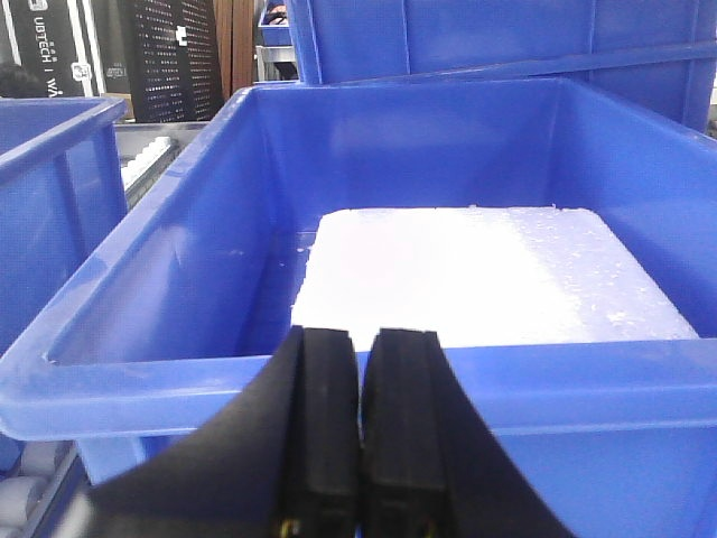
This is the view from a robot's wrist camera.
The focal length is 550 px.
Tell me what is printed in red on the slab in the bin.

Nothing red; the slab is plain white.

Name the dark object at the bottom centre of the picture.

The robot's gripper

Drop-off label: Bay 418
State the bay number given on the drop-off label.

Bay 418

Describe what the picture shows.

A dark gripper is in front of a blue plastic bin with a flat white slab inside, with more blue bins around it.

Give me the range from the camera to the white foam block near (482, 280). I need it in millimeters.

382 millimetres.

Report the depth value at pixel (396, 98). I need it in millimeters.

580 millimetres.

